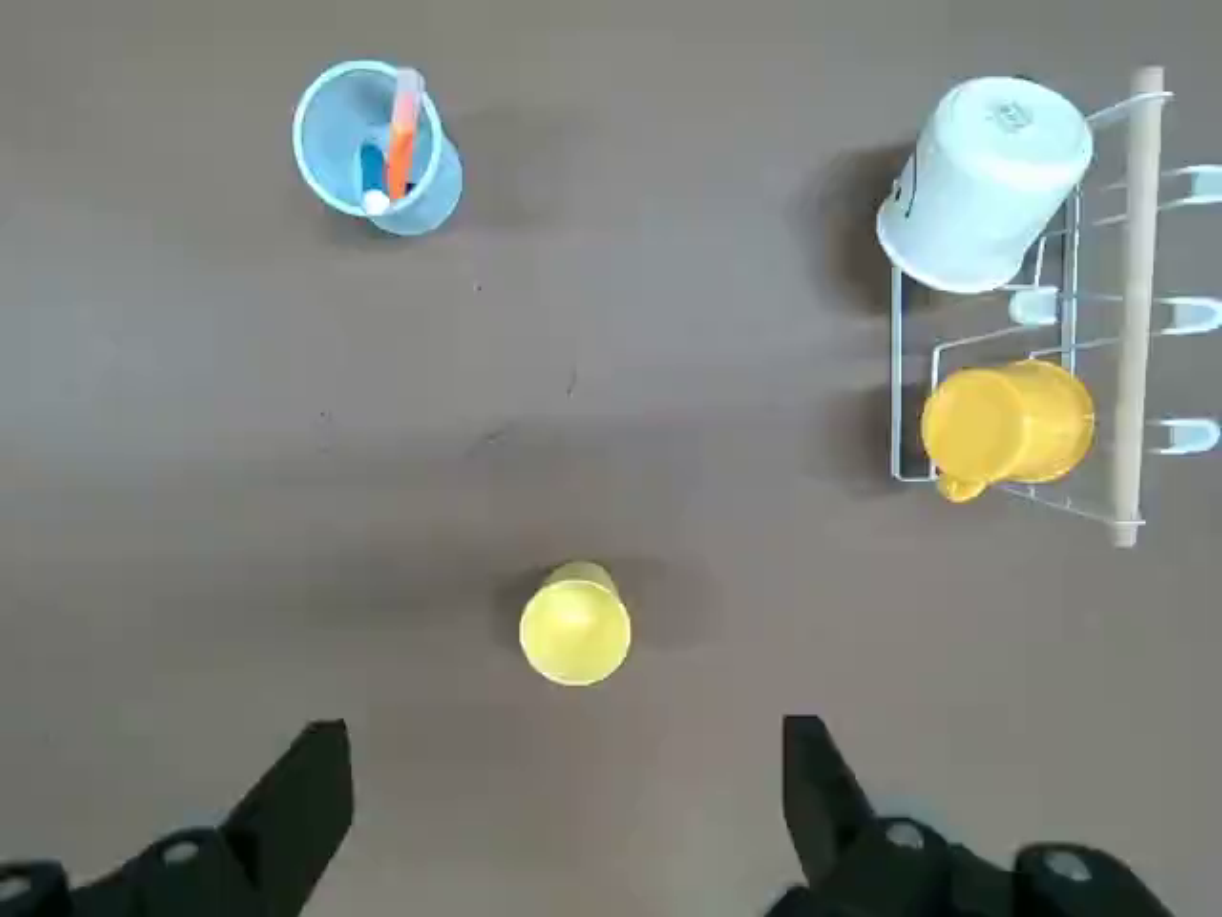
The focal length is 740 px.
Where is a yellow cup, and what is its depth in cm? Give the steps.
Pixel: (1016, 421)
Edges: (924, 445), (1091, 404)
Apparent size = √((1091 - 924)² + (445 - 404)²) = 172 px
True size ≈ 9.6 cm
Depth = focal length × true size / apparent size = 740 × 9.6 / 172 = 41.3 cm
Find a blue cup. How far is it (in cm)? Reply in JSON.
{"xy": [346, 106], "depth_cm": 47.3}
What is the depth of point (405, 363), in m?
0.563
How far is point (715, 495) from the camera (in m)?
0.579
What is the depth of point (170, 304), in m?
0.556
